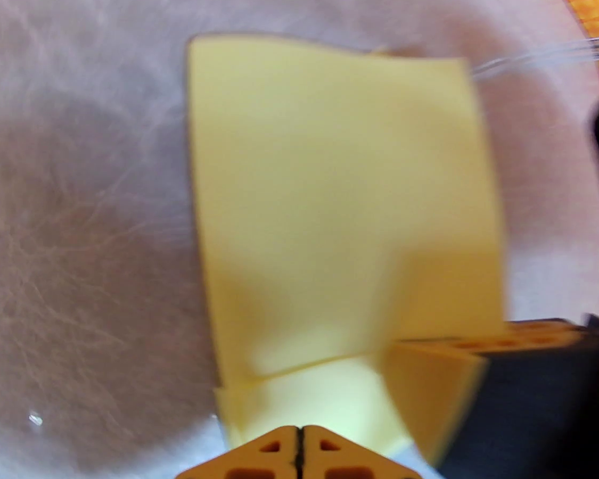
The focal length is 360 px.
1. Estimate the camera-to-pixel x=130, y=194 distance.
Around 8.2 centimeters.
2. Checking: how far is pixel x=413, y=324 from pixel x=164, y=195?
It's about 9.0 centimeters.
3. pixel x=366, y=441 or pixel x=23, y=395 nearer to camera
That would be pixel x=23, y=395.
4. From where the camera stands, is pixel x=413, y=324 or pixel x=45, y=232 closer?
Closer: pixel x=45, y=232
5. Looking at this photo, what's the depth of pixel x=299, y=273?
About 10.5 centimeters.
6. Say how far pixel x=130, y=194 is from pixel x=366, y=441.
Straight line: 12.1 centimeters.
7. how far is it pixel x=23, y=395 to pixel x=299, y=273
My estimate is 9.1 centimeters.
